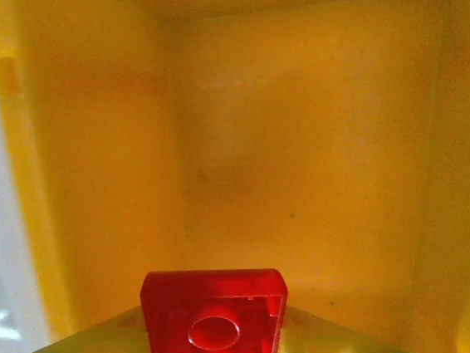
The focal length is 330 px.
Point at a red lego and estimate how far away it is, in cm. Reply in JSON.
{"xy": [214, 321], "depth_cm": 7.3}
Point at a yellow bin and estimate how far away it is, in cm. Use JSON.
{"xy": [290, 136], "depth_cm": 12.8}
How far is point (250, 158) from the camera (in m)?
0.134
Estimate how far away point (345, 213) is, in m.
0.132
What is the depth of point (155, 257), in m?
0.123
